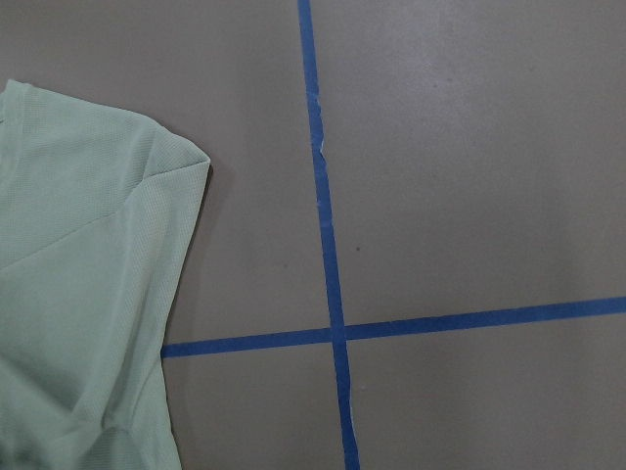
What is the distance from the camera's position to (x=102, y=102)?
0.387 meters

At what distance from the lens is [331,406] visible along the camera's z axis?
31.1 cm

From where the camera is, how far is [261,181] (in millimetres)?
346

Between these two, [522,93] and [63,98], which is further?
[63,98]

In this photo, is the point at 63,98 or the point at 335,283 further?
the point at 63,98

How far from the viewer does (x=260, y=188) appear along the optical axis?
34.5cm

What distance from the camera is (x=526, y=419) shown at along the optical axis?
28.5cm

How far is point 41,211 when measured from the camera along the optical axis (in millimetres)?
383

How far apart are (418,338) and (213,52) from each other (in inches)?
10.84

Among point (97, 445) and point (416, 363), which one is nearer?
point (416, 363)

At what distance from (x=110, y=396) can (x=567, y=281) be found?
0.333 meters

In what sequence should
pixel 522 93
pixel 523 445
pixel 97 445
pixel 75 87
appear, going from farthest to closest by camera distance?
pixel 75 87, pixel 97 445, pixel 522 93, pixel 523 445

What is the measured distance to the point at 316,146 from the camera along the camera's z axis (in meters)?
0.341

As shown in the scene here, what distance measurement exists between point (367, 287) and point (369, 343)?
0.038 metres

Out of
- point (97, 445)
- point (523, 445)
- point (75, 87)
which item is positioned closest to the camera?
point (523, 445)

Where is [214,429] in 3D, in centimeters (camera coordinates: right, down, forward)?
(-7.1, 14.0, 32.4)

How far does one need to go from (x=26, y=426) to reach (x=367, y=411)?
265 millimetres

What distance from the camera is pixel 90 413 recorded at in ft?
1.120

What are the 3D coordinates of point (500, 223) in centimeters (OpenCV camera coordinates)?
(12.6, -0.7, 30.5)

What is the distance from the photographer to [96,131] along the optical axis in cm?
38.2

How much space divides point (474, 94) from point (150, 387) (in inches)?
12.52

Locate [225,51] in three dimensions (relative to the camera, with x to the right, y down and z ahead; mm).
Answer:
(-72, -149, 369)

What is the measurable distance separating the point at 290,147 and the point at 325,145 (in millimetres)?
27
